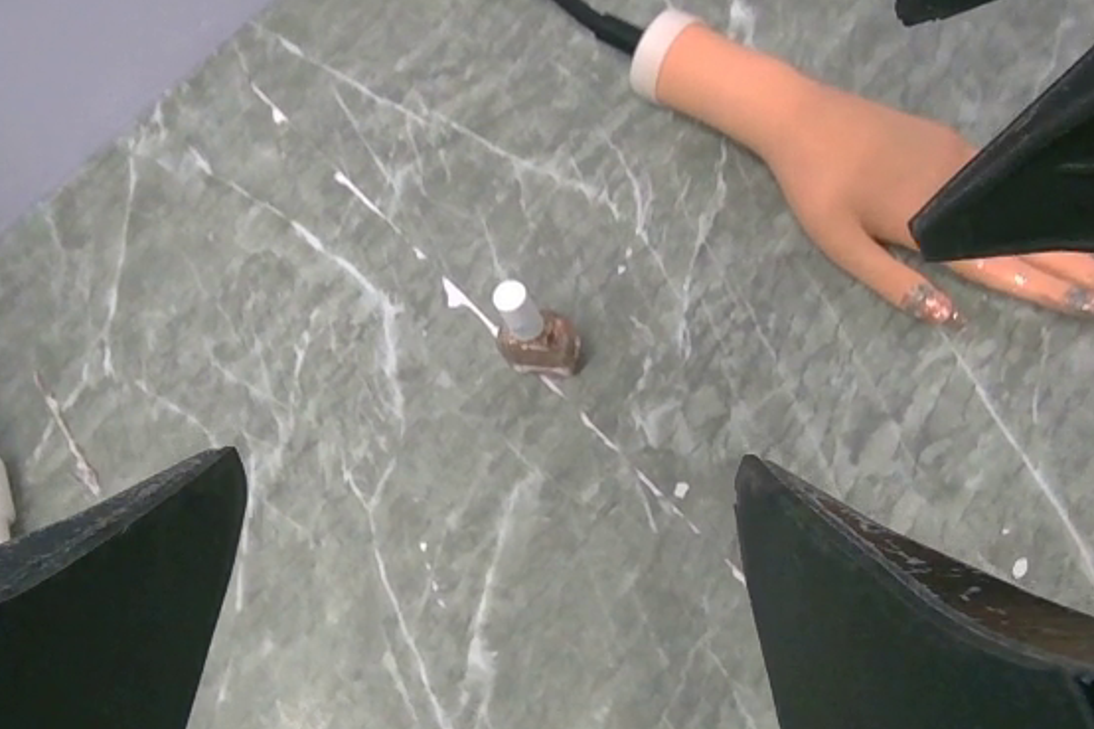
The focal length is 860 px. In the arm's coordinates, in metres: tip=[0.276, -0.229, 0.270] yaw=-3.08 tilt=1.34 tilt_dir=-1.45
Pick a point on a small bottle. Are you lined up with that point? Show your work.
Small bottle: pixel (540, 346)
Where the gripper would land if lowered straight down: (649, 657)
Error right in the image: about -0.041 m
Error up in the image: about 0.139 m
Image right, in the arm's axes = (cos(yaw), sin(yaw)) = (cos(-3.08), sin(-3.08)) = (-0.998, -0.062)
Image up, in the arm's axes = (-sin(yaw), cos(yaw)) = (0.062, -0.998)
Move = error right * image right + error up * image up = -0.041 * (-0.998, -0.062) + 0.139 * (0.062, -0.998) = (0.050, -0.136) m
Target = tip + move = (0.276, -0.229) + (0.050, -0.136) = (0.326, -0.365) m
Distance to move = sqrt(0.050^2 + (-0.136)^2) = 0.145 m
Lined up (within 0.02 m)? 0.145 >= 0.02, so no
